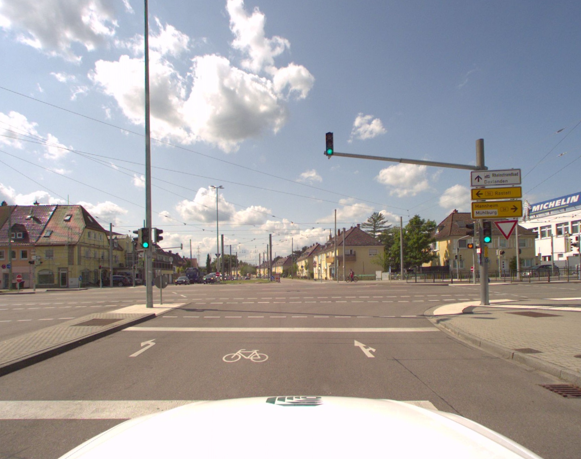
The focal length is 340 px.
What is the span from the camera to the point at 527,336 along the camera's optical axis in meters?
6.72

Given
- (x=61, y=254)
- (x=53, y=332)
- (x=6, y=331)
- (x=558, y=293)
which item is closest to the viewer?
(x=53, y=332)

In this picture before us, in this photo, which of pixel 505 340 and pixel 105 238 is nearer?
pixel 505 340

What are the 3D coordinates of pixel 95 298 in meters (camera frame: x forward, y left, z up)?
(19.29, 11.31, -3.98)

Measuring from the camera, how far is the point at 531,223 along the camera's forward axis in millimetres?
62559

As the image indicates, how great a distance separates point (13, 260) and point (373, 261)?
5206 cm

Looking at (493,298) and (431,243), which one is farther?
(431,243)

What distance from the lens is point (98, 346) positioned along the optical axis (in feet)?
21.3

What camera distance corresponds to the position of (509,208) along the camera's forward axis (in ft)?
42.0

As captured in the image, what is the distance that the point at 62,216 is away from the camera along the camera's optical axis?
52356 millimetres

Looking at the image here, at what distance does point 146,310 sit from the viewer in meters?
12.2

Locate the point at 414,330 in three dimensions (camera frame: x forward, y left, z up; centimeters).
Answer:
(832, -314, -253)

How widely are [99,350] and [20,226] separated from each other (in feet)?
186

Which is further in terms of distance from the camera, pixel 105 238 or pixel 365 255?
pixel 365 255

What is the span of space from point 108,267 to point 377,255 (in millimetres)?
44527

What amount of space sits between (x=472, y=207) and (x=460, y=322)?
590cm

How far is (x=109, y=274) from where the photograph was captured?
47.5 metres

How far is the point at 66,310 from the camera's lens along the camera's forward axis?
44.9 feet

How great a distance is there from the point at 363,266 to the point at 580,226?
3350 centimetres

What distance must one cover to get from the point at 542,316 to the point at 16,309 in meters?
20.3

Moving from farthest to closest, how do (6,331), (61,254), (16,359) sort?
(61,254), (6,331), (16,359)

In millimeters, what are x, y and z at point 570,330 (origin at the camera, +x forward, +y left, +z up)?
(7145, -6058, -2159)

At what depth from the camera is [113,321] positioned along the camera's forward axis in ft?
30.4
